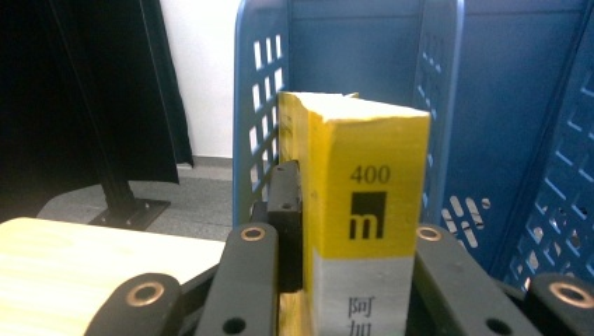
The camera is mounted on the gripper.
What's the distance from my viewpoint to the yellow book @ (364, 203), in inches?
2.0in.
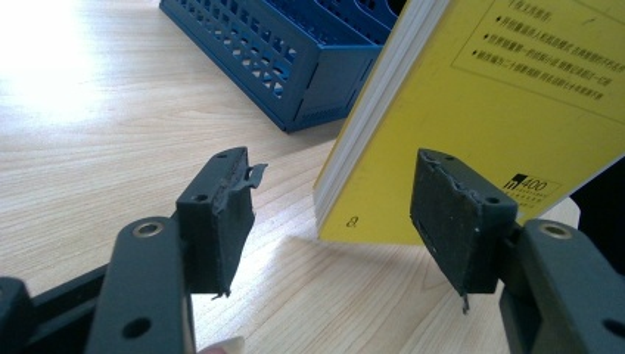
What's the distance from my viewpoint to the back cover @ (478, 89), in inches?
6.1in.
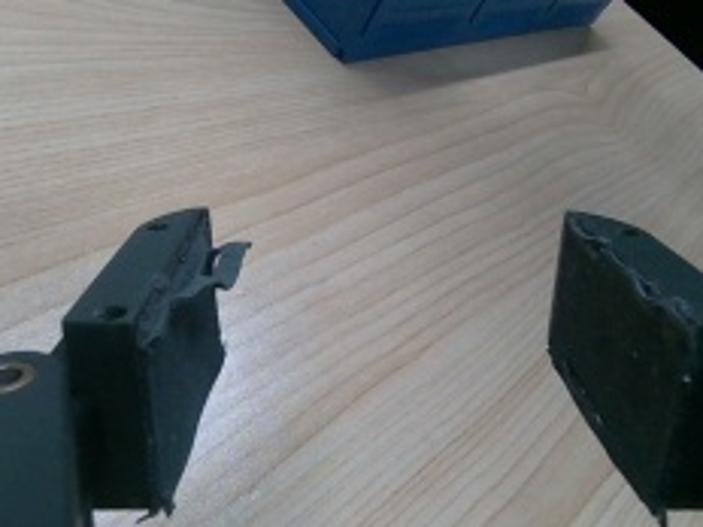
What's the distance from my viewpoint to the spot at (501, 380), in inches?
8.5in.
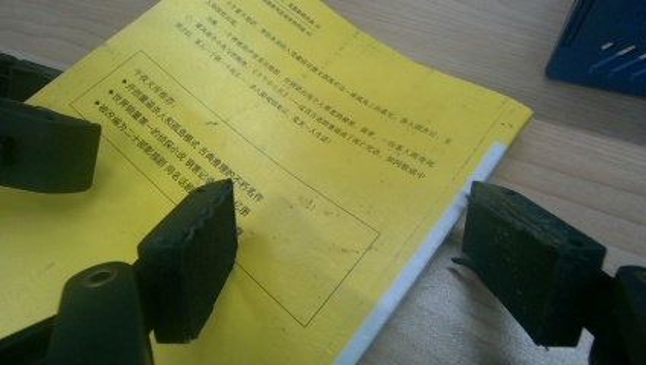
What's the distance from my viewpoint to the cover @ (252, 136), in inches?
4.8in.
